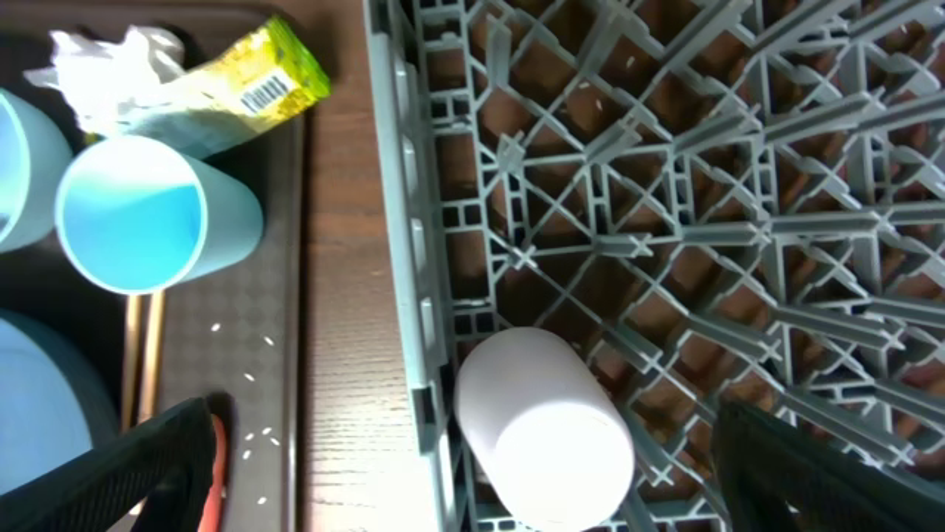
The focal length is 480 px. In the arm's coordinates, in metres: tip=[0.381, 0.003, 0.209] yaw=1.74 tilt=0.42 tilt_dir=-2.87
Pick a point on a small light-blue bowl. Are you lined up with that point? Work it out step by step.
Small light-blue bowl: pixel (34, 147)
Going straight down, the gripper lands at: (484, 315)
Offset right in the picture ~ -0.268 m
Offset up in the picture ~ 0.101 m
Picture right, in the arm's axes = (cos(yaw), sin(yaw)) = (cos(1.74), sin(1.74)) = (-0.168, 0.986)
Picture up, in the arm's axes = (-sin(yaw), cos(yaw)) = (-0.986, -0.168)
Move = offset right * picture right + offset up * picture up = -0.268 * (-0.168, 0.986) + 0.101 * (-0.986, -0.168) = (-0.055, -0.281) m
Goal = tip + move = (0.381, 0.003) + (-0.055, -0.281) = (0.326, -0.278) m
Distance to move = sqrt((-0.055)**2 + (-0.281)**2) = 0.286 m
Lined up (within 0.02 m)? 0.286 >= 0.02, so no
